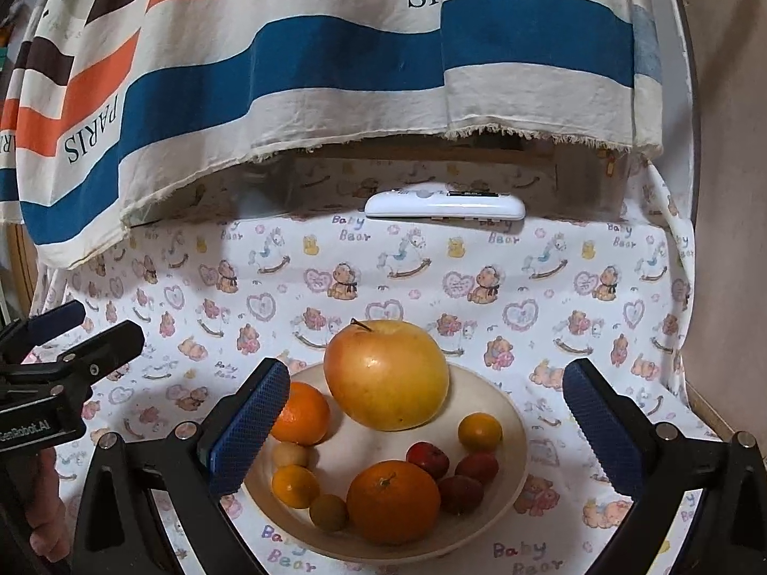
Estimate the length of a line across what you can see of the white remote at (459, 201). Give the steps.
Actual size ≈ 13.8 cm
Edge pixels: (367, 200), (524, 203)
Size in the image = √((524 - 367)² + (203 - 200)²) = 157 px
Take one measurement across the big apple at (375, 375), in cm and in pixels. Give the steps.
Actual size ≈ 8.7 cm
Edge pixels: (324, 375), (450, 375)
Size in the image = 450 - 324 = 126 px
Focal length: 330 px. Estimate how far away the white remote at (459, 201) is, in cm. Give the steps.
Depth = focal length × actual size / size in the image = 330 × 13.8 / 157 = 29.0 cm
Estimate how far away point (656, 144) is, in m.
0.20
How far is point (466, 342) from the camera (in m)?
0.32
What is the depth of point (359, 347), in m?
0.21
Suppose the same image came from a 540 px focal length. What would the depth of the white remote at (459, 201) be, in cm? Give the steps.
Depth = focal length × actual size / size in the image = 540 × 13.8 / 157 = 47.5 cm
